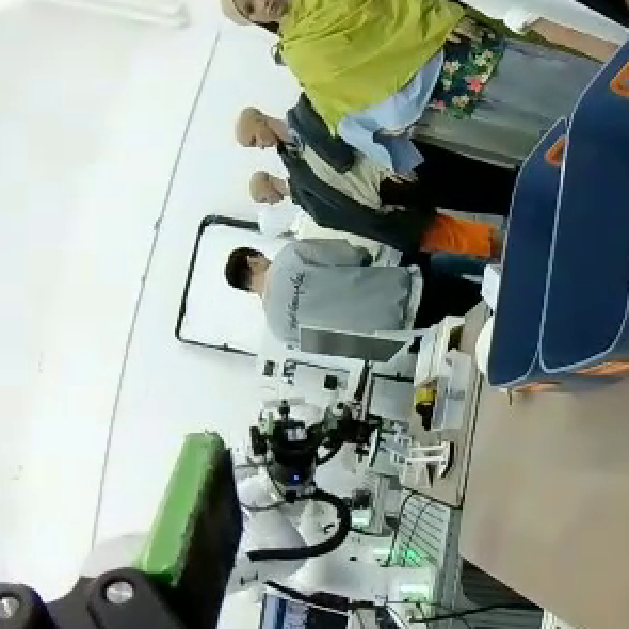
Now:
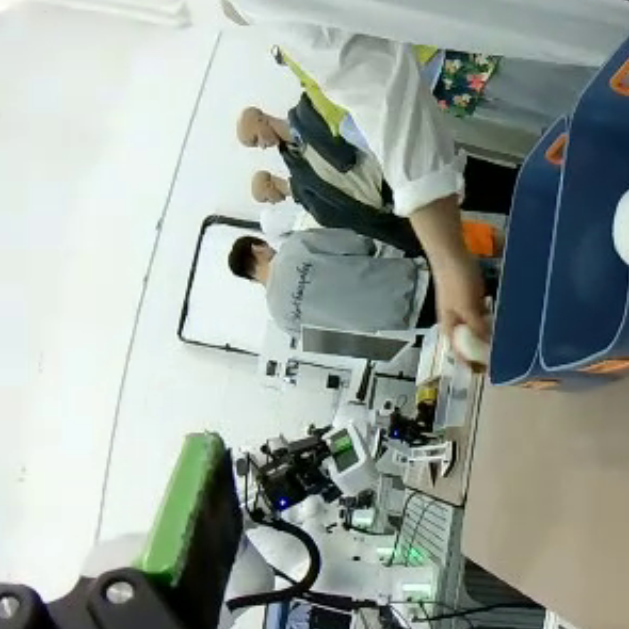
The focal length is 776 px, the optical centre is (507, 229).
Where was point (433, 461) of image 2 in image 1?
[431, 462]
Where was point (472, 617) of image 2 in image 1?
[469, 618]
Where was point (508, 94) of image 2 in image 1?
[507, 96]
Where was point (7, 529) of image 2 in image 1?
[4, 529]
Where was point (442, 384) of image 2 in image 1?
[440, 386]
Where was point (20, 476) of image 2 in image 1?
[17, 475]
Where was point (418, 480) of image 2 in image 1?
[416, 481]
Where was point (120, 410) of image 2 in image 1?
[118, 410]
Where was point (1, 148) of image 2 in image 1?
out of view
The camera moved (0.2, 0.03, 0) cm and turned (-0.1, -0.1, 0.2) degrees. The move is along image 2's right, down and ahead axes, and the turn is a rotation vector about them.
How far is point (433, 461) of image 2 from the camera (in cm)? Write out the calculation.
Match in image 1: (431, 462)
Lens distortion: too large to triangulate
Estimated depth ≈ 239.8 cm
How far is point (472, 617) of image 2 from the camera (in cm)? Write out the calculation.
Match in image 1: (469, 618)
Lens distortion: too large to triangulate
Estimated depth ≈ 197.4 cm
